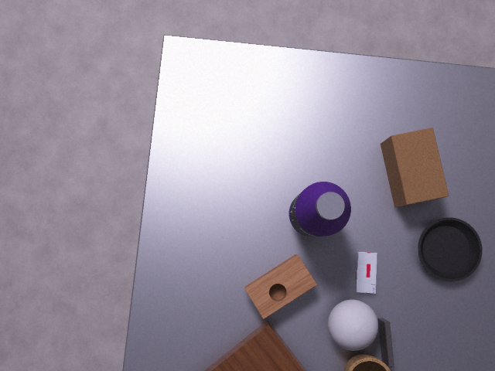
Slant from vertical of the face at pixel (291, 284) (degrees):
90
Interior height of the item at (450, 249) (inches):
0.7
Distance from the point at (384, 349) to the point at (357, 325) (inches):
2.7
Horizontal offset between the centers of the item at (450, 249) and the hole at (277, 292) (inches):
9.7
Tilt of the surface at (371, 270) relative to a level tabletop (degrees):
0
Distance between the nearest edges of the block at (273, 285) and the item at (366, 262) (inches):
2.3
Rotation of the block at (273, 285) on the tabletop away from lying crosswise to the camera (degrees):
32
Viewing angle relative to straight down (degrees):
5
